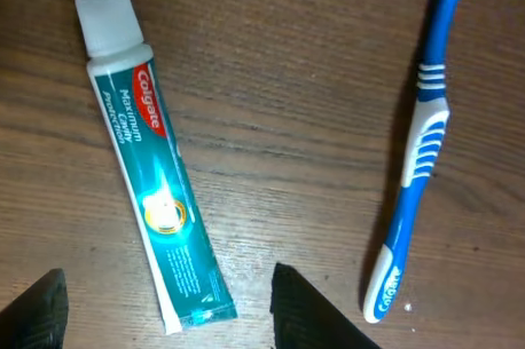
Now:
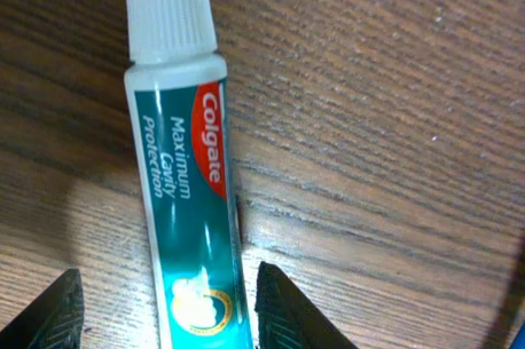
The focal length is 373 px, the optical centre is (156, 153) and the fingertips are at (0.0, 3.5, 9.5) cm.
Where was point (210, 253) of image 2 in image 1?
[162, 176]
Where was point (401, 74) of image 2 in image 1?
[281, 35]
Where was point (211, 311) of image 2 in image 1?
[171, 215]
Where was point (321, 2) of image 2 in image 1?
out of view
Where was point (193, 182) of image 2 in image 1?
[141, 130]
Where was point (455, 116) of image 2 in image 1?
[325, 58]
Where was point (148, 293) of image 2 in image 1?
[130, 215]
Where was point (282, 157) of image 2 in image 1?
[208, 104]
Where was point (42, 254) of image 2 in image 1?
[51, 199]
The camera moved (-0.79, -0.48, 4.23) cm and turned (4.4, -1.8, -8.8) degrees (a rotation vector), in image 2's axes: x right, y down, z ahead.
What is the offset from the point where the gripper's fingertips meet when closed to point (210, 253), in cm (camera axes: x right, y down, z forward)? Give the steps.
Match in image 1: (162, 176)
Lens distortion: small
With the camera's turn undone = (162, 176) rotated by (-4.4, 1.8, 8.8) degrees = (168, 206)
Parallax in y = 206 − 253 = -47 px
Pixels from centre = 206 − 153 = 53 px
Depth = (focal length × move down − pixels from centre × move ahead) ÷ parallax = (373 × (-0.48) − 53 × 4.23) ÷ (-47) = (-179.04 − 224.19) ÷ (-47) = -403.23 ÷ (-47) = 8.6 cm
Right of the camera = (x − centre x) × depth ÷ focal length = (210 − 156) × 8.6 ÷ 373 = 1.2 cm
Down from the camera = (y − centre y) × depth ÷ focal length = (253 − 153) × 8.6 ÷ 373 = 2.3 cm
From the fingertips = (right, down, depth) − fingertips = (1.2, 2.3, 8.6) − (0.0, 3.5, 9.5) = (1.2, -1.2, -0.9) cm
Between the fingers? maybe
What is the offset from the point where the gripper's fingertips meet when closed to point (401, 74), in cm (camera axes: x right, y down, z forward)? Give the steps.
Match in image 1: (281, 35)
Lens distortion: small
With the camera's turn undone = (281, 35) rotated by (-4.4, 1.8, 8.8) degrees = (306, 86)
Parallax in x = 306 − 401 = -95 px
Pixels from centre = 306 − 156 = 150 px
Depth = (focal length × move right − pixels from centre × move ahead) ÷ parallax = (373 × (-0.79) − 150 × 4.23) ÷ (-95) = (-294.67 − 634.5) ÷ (-95) = -929.17 ÷ (-95) = 9.8 cm
Right of the camera = (x − centre x) × depth ÷ focal length = (401 − 156) × 9.8 ÷ 373 = 6.4 cm
Down from the camera = (y − centre y) × depth ÷ focal length = (74 − 153) × 9.8 ÷ 373 = -2.1 cm
From the fingertips = (right, down, depth) − fingertips = (6.4, -2.1, 9.8) − (0.0, 3.5, 9.5) = (6.4, -5.6, 0.3) cm
Between the fingers? no
